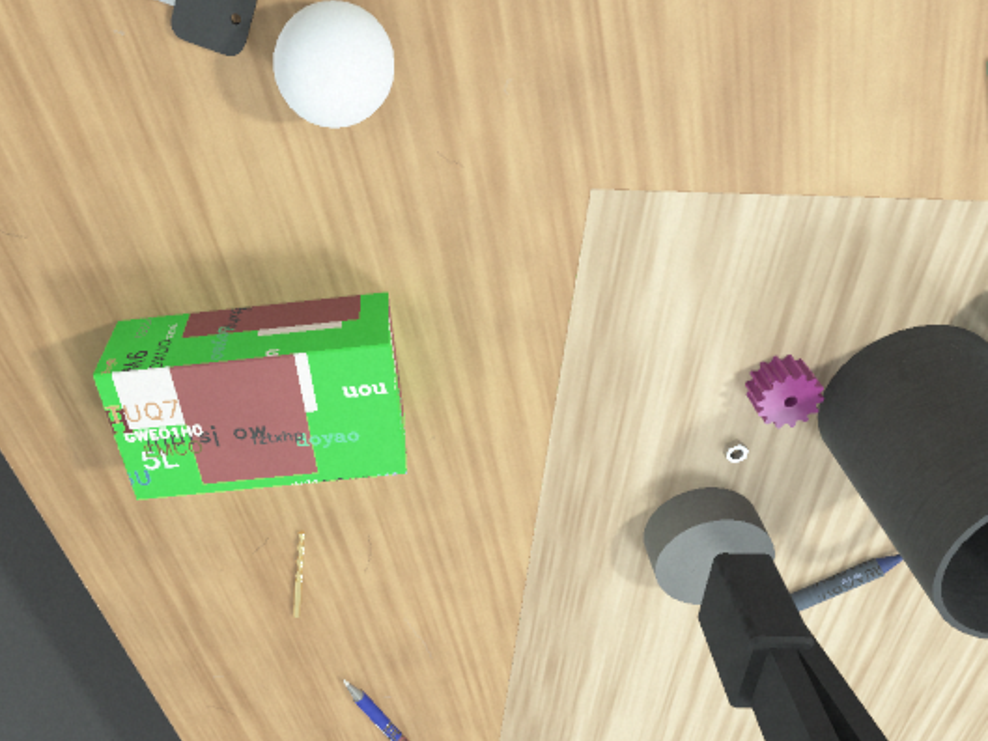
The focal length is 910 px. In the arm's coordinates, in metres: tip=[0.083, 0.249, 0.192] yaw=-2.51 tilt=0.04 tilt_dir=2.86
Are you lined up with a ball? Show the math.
Ball: pixel (333, 64)
Going straight down, the gripper lands at: (348, 83)
Gap right in the image: about -0.005 m
Gap up in the image: about 0.006 m
Image right, in the arm's axes = (cos(yaw), sin(yaw)) = (cos(-2.51), sin(-2.51)) = (-0.807, -0.590)
Image up, in the arm's axes = (-sin(yaw), cos(yaw)) = (0.590, -0.807)
Move = gap right * image right + gap up * image up = -0.005 * (-0.807, -0.590) + 0.006 * (0.590, -0.807) = (0.008, -0.002) m
New position = tip + move = (0.083, 0.249) + (0.008, -0.002) = (0.091, 0.247) m
Distance to move = sqrt(0.008^2 + (-0.002)^2) = 0.008 m
Lined up (within 0.02 m)? 0.008 < 0.02, so yes
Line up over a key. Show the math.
Key: pixel (198, 2)
Going straight down, the gripper lands at: (348, 83)
Gap right in the image: about -0.054 m
Gap up in the image: about 0.017 m
Image right, in the arm's axes = (cos(yaw), sin(yaw)) = (cos(-2.51), sin(-2.51)) = (-0.807, -0.590)
Image up, in the arm's axes = (-sin(yaw), cos(yaw)) = (0.590, -0.807)
Move = gap right * image right + gap up * image up = -0.054 * (-0.807, -0.590) + 0.017 * (0.590, -0.807) = (0.054, 0.018) m
New position = tip + move = (0.083, 0.249) + (0.054, 0.018) = (0.137, 0.267) m
Distance to move = sqrt(0.054^2 + 0.018^2) = 0.057 m
Lined up before moving (within 0.02 m)? 0.057 >= 0.02, so no
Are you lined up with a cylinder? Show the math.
Cylinder: pixel (699, 538)
Going straight down, the gripper lands at: (348, 83)
Gap right in the image: about 0.172 m
Gap up in the image: about -0.222 m
Image right, in the arm's axes = (cos(yaw), sin(yaw)) = (cos(-2.51), sin(-2.51)) = (-0.807, -0.590)
Image up, in the arm's axes = (-sin(yaw), cos(yaw)) = (0.590, -0.807)
Move = gap right * image right + gap up * image up = 0.172 * (-0.807, -0.590) + (-0.222) * (0.590, -0.807) = (-0.270, 0.078) m
New position = tip + move = (0.083, 0.249) + (-0.270, 0.078) = (-0.187, 0.327) m
Distance to move = sqrt((-0.270)^2 + 0.078^2) = 0.281 m
Lined up (within 0.02 m)? 0.281 >= 0.02, so no
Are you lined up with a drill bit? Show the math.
Drill bit: pixel (299, 577)
Going straight down, the gripper lands at: (348, 83)
Gap right in the image: about -0.027 m
Gap up in the image: about -0.274 m
Image right, in the arm's axes = (cos(yaw), sin(yaw)) = (cos(-2.51), sin(-2.51)) = (-0.807, -0.590)
Image up, in the arm's axes = (-sin(yaw), cos(yaw)) = (0.590, -0.807)
Move = gap right * image right + gap up * image up = -0.027 * (-0.807, -0.590) + (-0.274) * (0.590, -0.807) = (-0.140, 0.237) m
New position = tip + move = (0.083, 0.249) + (-0.140, 0.237) = (-0.057, 0.486) m
Distance to move = sqrt((-0.140)^2 + 0.237^2) = 0.275 m
Lined up (within 0.02 m)? 0.275 >= 0.02, so no
